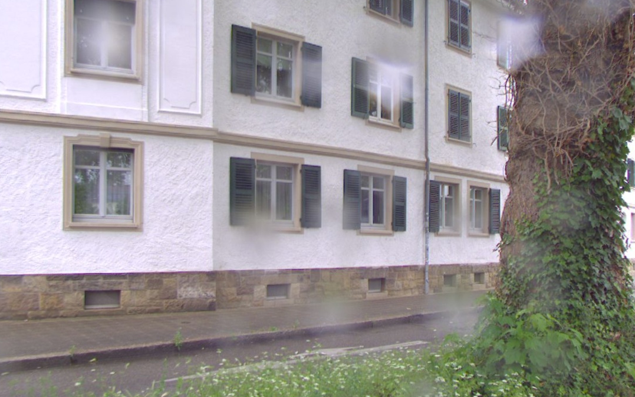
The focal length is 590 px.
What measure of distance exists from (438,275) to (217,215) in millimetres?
7882

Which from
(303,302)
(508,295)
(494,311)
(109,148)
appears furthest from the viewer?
(303,302)

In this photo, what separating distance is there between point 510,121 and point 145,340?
6543mm

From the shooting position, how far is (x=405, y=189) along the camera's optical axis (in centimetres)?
1704

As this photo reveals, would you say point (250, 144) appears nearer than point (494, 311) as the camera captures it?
No

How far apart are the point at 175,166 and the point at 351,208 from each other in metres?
5.04

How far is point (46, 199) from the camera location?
1157 cm

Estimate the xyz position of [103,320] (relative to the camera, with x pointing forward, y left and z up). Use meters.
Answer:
(11.01, 4.06, -2.23)

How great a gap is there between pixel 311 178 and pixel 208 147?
2911mm

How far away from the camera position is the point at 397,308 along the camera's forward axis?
43.8 feet

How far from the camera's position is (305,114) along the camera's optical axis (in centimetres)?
1479

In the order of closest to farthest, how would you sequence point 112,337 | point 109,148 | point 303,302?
point 112,337
point 109,148
point 303,302

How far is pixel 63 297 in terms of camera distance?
11.4 metres

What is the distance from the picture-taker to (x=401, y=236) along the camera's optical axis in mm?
16915

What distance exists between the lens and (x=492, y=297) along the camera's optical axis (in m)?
4.49

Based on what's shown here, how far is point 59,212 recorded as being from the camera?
11.6 m

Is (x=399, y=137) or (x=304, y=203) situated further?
(x=399, y=137)

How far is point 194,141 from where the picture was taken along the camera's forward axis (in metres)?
12.8

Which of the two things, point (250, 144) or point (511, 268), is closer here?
point (511, 268)

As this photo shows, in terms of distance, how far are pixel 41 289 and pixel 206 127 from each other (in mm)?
4586

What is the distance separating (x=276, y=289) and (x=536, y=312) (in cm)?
995

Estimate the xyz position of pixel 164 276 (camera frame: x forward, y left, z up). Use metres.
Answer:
(12.26, 3.23, -1.57)

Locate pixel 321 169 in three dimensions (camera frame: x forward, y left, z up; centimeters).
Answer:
(1496, -11, 70)
